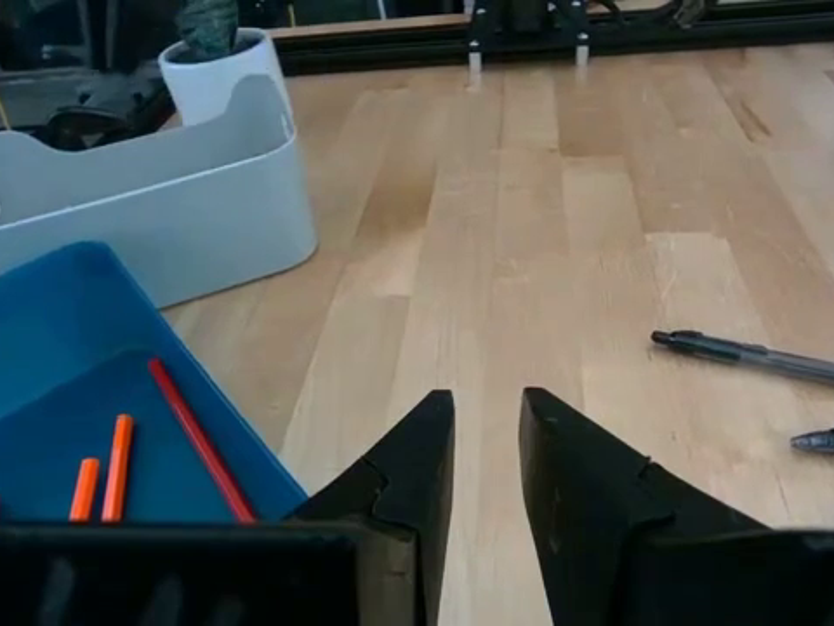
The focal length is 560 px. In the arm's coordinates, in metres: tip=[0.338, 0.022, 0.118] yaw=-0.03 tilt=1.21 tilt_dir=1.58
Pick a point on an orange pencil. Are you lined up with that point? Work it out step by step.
Orange pencil: pixel (122, 440)
Spot straight below the gripper: below the image
Gap right in the image ~ -0.171 m
Gap up in the image ~ 0.091 m
Image right, in the arm's axes = (cos(yaw), sin(yaw)) = (cos(-0.03), sin(-0.03)) = (1.000, -0.030)
Image up, in the arm's axes = (-sin(yaw), cos(yaw)) = (0.030, 1.000)
Move = gap right * image right + gap up * image up = -0.171 * (1.000, -0.030) + 0.091 * (0.030, 1.000) = (-0.168, 0.096) m
New position = tip + move = (0.338, 0.022) + (-0.168, 0.096) = (0.170, 0.118) m
Length of the move = sqrt((-0.168)**2 + 0.096**2) = 0.193 m
Lined up (within 0.02 m)? 0.193 >= 0.02, so no
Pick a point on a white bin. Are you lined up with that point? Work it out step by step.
White bin: pixel (186, 193)
Spot straight below the gripper: below the image
Gap right in the image ~ -0.150 m
Gap up in the image ~ 0.198 m
Image right, in the arm's axes = (cos(yaw), sin(yaw)) = (cos(-0.03), sin(-0.03)) = (1.000, -0.030)
Image up, in the arm's axes = (-sin(yaw), cos(yaw)) = (0.030, 1.000)
Move = gap right * image right + gap up * image up = -0.150 * (1.000, -0.030) + 0.198 * (0.030, 1.000) = (-0.144, 0.203) m
New position = tip + move = (0.338, 0.022) + (-0.144, 0.203) = (0.194, 0.225) m
Length of the move = sqrt((-0.144)**2 + 0.203**2) = 0.249 m
Lined up (within 0.02 m)? 0.249 >= 0.02, so no
